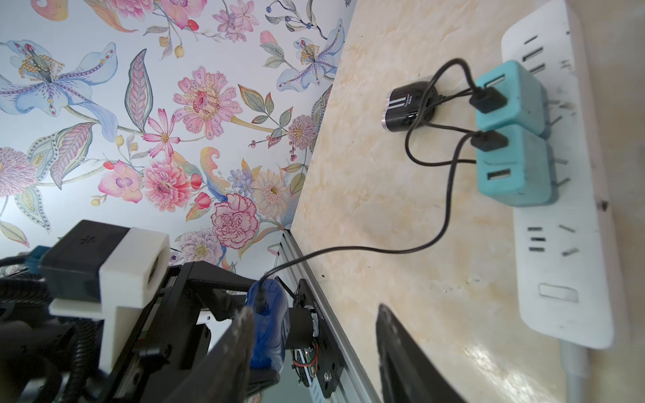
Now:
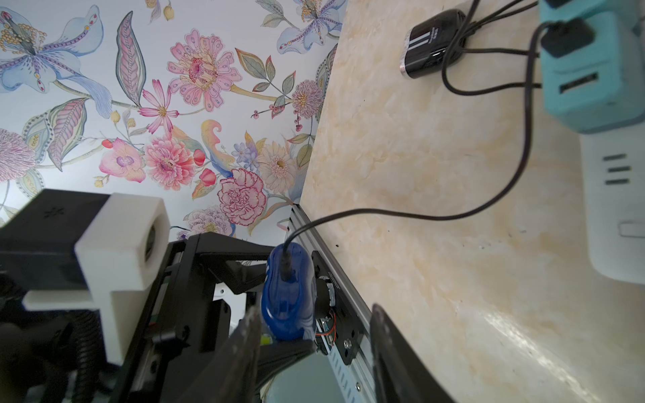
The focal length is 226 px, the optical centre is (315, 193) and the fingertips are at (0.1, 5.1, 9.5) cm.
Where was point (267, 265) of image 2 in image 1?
[247, 297]
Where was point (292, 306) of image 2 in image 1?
[261, 337]
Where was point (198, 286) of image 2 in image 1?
[185, 309]
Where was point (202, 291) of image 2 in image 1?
[188, 314]
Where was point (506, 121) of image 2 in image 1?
[465, 181]
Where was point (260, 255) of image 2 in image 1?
[243, 287]
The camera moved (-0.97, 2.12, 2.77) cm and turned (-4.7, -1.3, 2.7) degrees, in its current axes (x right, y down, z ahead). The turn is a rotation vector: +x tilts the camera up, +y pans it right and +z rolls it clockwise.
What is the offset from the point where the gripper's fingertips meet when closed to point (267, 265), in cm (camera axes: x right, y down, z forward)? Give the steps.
In image 1: (247, 297)
Lens distortion: small, but non-square pixels can throw off triangulation
Depth ≈ 14.2 cm
Right of the camera ≈ -3.0 cm
Down from the camera ≈ 4.2 cm
From the fingertips = (right, down, depth) − fingertips = (-3.0, 4.2, 14.2) − (0.1, 5.1, 9.5) = (-3.1, -0.9, 4.7) cm
If I closed now, would that point be between the fingertips? no
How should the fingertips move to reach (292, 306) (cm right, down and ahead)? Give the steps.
In image 1: (261, 337)
Lens distortion: small, but non-square pixels can throw off triangulation
Depth ≈ 12.8 cm
Right of the camera ≈ -1.3 cm
Down from the camera ≈ 6.0 cm
From the fingertips = (right, down, depth) − fingertips = (-1.3, 6.0, 12.8) − (0.1, 5.1, 9.5) = (-1.4, 0.9, 3.3) cm
If I closed now, would that point be between the fingertips? no
